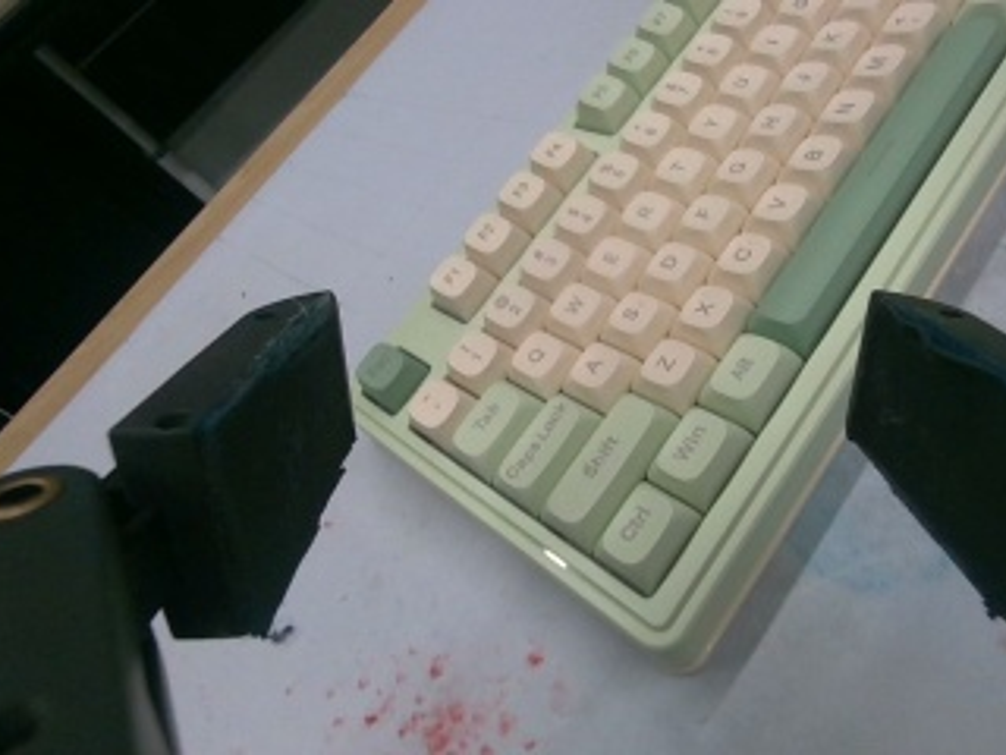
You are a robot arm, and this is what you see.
The way the keyboard at (605, 379) must go, vertically in the frame, to land at the Ctrl key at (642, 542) is down.
The side of the image the keyboard at (605, 379) must move toward to reach the green space bar is the right.
The side of the image the Ctrl key must move toward to reach the green space bar is the right.
The vertical direction in the picture that takes the Ctrl key to the green space bar is up.
